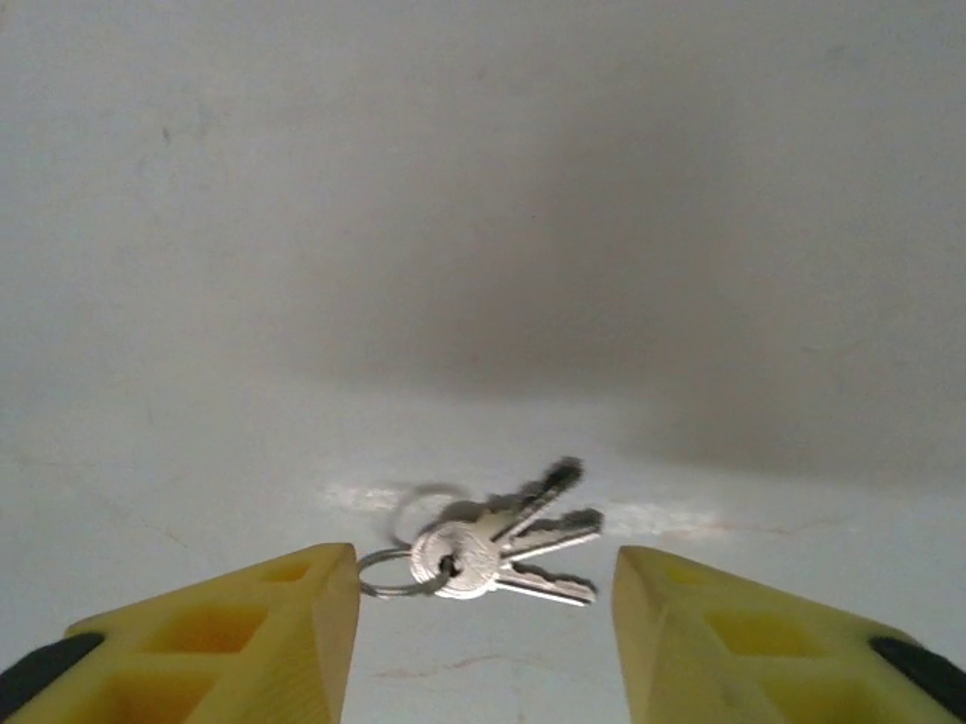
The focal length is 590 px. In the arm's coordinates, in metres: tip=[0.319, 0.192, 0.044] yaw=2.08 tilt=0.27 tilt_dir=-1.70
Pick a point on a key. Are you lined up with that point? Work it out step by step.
Key: pixel (547, 530)
Spot straight below the gripper: (518, 489)
Offset right in the picture ≈ 0.007 m
Offset up in the picture ≈ -0.008 m
Picture right, in the arm's axes = (cos(yaw), sin(yaw)) = (cos(2.08), sin(2.08)) = (-0.487, 0.873)
Picture up, in the arm's axes = (-sin(yaw), cos(yaw)) = (-0.873, -0.487)
Move = offset right × picture right + offset up × picture up = 0.007 × (-0.487, 0.873) + (-0.008) × (-0.873, -0.487) = (0.004, 0.010) m
New position = tip + move = (0.319, 0.192) + (0.004, 0.010) = (0.323, 0.202) m
Length of the move = √(0.004² + 0.010²) = 0.011 m
Lined up (within 0.02 m)? 0.011 < 0.02, so yes
